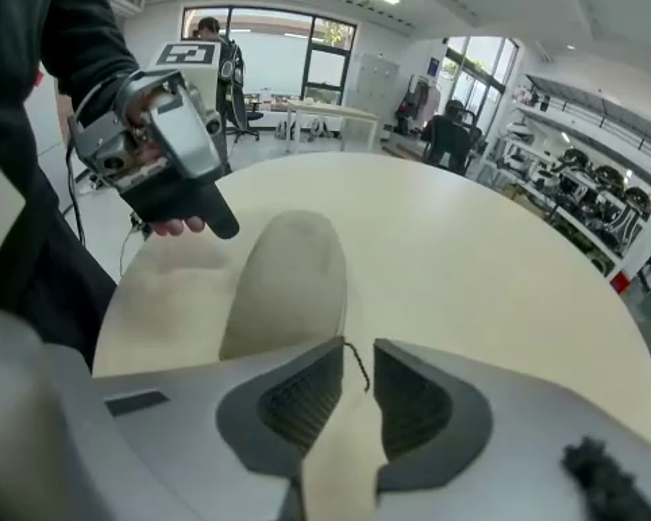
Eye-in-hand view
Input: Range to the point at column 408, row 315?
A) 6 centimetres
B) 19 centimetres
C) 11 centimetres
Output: B)
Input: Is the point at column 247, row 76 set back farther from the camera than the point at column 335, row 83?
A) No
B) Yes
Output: A)
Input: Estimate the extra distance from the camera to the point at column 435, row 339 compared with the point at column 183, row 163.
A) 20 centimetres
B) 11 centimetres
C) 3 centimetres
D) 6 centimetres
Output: D)
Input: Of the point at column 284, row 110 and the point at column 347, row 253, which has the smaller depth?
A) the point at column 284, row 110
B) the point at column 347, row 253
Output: B)
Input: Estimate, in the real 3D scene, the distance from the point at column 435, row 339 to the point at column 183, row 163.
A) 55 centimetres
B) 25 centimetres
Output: B)
